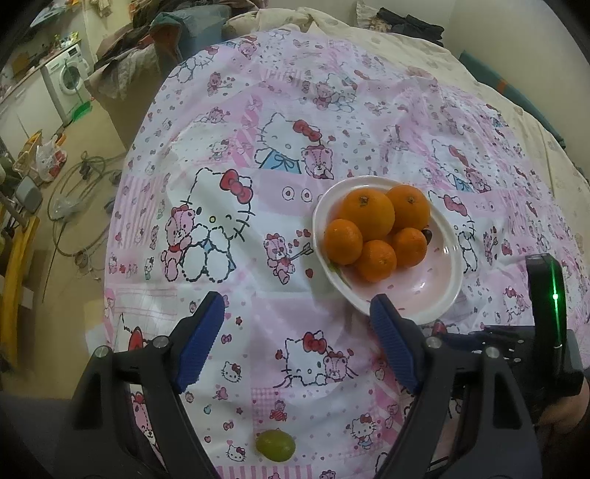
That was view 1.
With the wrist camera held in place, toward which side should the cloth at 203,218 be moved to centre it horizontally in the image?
right
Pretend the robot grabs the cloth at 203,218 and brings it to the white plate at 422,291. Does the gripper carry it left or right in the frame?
right
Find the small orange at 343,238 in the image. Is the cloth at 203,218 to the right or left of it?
left
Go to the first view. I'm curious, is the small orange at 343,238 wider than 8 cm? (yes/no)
no
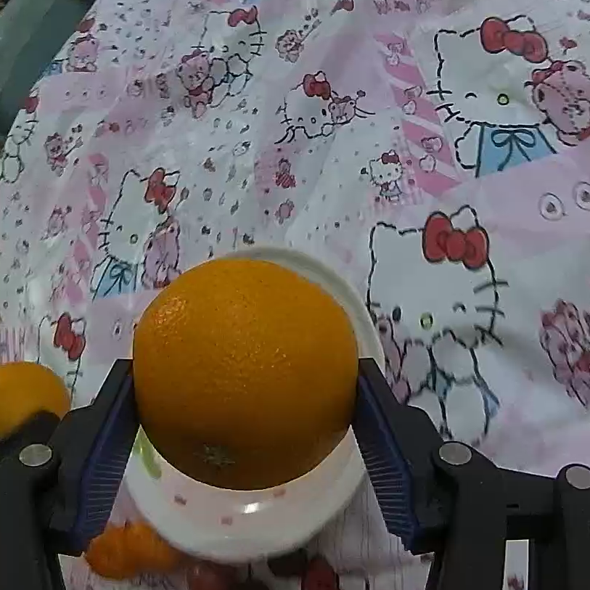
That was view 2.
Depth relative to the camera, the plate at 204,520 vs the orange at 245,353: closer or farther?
farther
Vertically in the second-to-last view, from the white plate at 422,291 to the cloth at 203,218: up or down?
up
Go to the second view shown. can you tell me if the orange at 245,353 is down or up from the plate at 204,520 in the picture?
up
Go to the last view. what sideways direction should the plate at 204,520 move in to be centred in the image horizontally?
right
